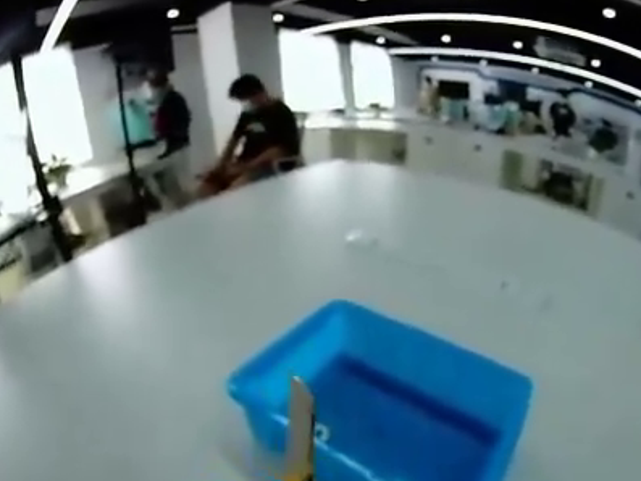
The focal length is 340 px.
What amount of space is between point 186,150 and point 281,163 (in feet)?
2.18

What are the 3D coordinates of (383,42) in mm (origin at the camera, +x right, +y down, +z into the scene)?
(1047, -3298, 4866)

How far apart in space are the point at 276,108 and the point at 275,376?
75.96 inches

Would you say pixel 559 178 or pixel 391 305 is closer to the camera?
pixel 391 305

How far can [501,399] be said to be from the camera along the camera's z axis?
0.20 m

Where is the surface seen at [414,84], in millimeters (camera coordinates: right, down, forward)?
(1561, -2686, 5194)

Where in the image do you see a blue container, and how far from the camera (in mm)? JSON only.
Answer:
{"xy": [396, 414], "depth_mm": 229}

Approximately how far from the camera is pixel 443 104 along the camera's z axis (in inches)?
160.58

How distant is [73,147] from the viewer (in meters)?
2.68

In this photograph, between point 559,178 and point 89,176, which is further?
point 559,178

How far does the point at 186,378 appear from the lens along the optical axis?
0.27m

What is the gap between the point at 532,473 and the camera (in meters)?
0.17

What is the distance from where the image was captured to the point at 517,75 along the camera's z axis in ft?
13.19

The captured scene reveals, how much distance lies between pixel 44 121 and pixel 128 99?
1.92 meters

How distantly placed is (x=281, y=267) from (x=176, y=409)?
0.25m

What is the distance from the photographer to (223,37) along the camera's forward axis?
2844 mm

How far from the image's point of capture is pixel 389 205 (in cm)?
68.6

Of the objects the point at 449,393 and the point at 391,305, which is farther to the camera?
the point at 391,305
